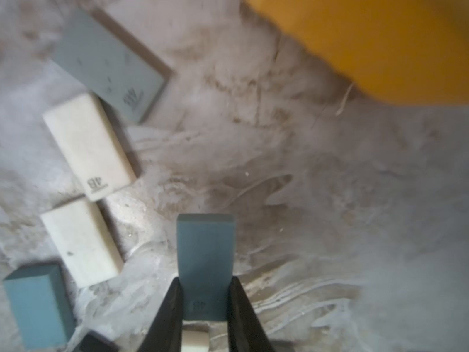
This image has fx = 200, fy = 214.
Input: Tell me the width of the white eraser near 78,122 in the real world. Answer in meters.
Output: 0.026 m
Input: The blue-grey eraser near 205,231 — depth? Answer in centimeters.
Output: 8.0 cm
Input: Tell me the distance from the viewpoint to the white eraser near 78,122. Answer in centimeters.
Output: 9.1 cm
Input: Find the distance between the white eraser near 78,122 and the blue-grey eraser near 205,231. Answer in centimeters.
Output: 7.4 cm
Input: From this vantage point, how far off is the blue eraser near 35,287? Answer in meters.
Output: 0.107 m
